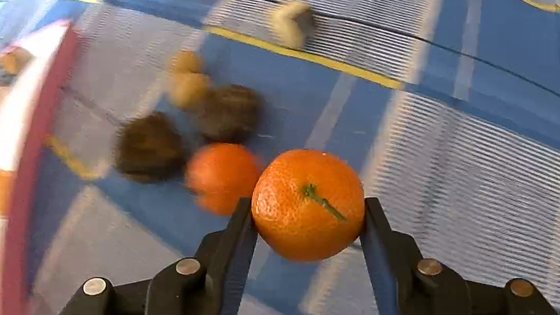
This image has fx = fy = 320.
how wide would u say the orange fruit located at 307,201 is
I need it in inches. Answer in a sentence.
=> The width of the orange fruit located at 307,201 is 1.5 inches.
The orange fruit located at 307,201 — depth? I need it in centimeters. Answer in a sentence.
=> The estimated depth of the orange fruit located at 307,201 from the camera is 10.2 centimeters.
